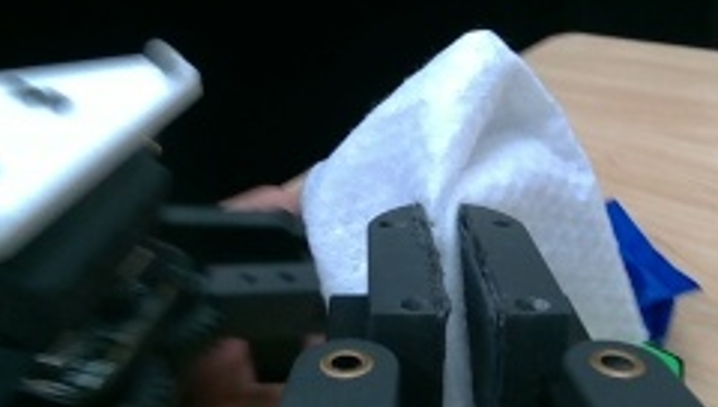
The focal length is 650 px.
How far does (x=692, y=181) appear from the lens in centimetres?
40.2

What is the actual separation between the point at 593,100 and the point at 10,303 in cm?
49.6

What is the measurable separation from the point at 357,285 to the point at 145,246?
69 mm

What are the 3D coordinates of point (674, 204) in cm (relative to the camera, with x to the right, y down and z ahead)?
(19.3, 0.1, 38.8)

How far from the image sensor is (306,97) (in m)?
1.064

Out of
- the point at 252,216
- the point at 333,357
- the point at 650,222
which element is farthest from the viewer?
the point at 650,222

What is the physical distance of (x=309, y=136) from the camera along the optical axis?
1077mm

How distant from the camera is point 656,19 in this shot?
1325 millimetres

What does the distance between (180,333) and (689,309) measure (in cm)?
26.1

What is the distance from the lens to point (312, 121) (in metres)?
1.080

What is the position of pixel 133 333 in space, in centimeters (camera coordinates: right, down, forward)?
(-5.1, 2.9, 14.8)

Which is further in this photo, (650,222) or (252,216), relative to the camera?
(650,222)

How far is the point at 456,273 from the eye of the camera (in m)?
0.099

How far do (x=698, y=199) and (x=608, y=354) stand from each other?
1.183 ft

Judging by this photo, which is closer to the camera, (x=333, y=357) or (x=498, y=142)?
(x=333, y=357)

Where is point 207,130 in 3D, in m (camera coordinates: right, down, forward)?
(-0.219, -0.107, 0.961)

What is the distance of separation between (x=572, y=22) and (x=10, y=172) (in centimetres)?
146.1

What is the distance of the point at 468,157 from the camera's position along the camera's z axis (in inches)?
4.95

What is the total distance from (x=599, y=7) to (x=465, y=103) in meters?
1.398

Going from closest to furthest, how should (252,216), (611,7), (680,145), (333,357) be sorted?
(333,357) → (252,216) → (680,145) → (611,7)

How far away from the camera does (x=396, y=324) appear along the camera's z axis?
0.253 ft

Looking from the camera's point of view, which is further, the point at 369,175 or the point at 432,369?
the point at 369,175

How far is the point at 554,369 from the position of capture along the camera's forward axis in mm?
76
